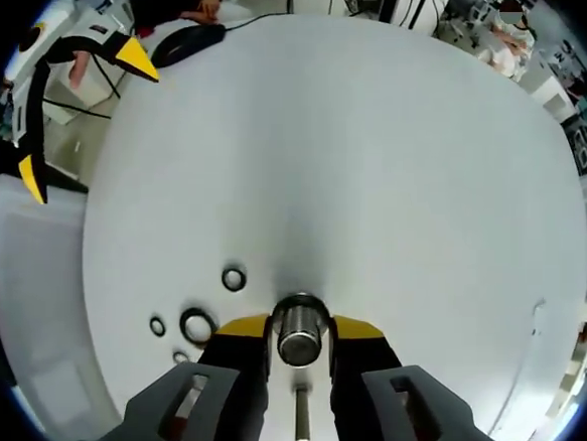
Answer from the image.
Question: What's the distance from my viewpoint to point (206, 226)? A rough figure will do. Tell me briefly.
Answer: The depth is 16 centimetres.

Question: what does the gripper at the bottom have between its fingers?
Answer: it has a shiny metal cylindrical piece between its fingers.

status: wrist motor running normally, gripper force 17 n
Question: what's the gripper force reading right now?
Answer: 17 n

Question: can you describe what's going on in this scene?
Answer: a gripper with yellow-tipped black fingers is working over a white table with a few dark rings and a shiny metal cylinder on it. another gripper with yellow tips shows at the upper left, next to a dark object with a cable. the background around the table looks cluttered.

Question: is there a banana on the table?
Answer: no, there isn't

